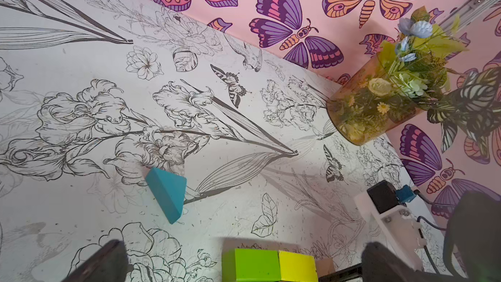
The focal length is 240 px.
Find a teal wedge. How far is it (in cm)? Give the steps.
Position in the image: (167, 194)
Edges: (158, 168), (183, 209)
Size in the image = sqrt((183 - 158)**2 + (209 - 168)**2) = 48 px
True size ~ 5.0 cm
Distance = focal length * true size / size in the image = 240 * 5.0 / 48 = 25.0 cm
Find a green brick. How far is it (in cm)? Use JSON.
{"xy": [251, 265], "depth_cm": 26.7}
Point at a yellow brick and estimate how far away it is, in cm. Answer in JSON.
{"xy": [298, 267], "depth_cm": 29.9}
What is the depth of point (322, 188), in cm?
45.6
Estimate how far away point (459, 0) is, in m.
0.680
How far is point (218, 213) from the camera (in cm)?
31.2
